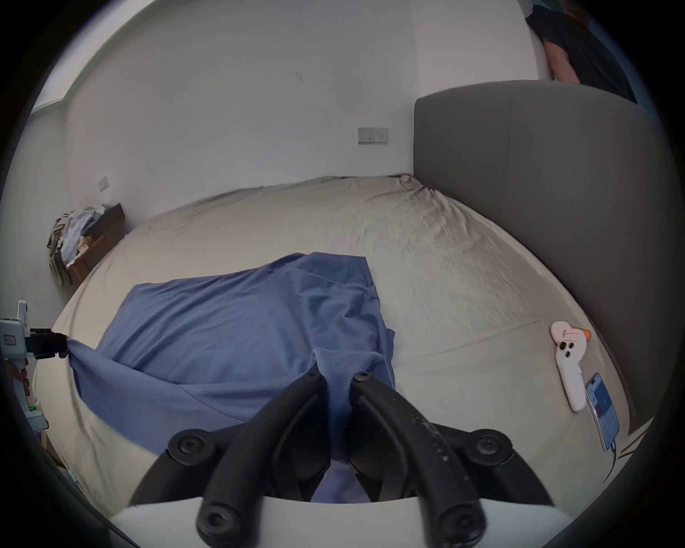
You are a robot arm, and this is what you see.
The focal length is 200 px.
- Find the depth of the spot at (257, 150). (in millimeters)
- 961 millimetres
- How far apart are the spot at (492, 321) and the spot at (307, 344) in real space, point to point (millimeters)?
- 300 millimetres
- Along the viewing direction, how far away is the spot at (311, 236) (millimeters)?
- 527 millimetres
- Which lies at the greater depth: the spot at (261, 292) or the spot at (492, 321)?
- the spot at (261, 292)
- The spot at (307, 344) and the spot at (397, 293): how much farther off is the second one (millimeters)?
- 80 millimetres
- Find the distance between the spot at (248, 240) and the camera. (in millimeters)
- 542 millimetres
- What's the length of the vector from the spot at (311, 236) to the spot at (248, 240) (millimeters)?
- 190 millimetres
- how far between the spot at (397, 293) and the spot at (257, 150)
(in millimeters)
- 1136 millimetres
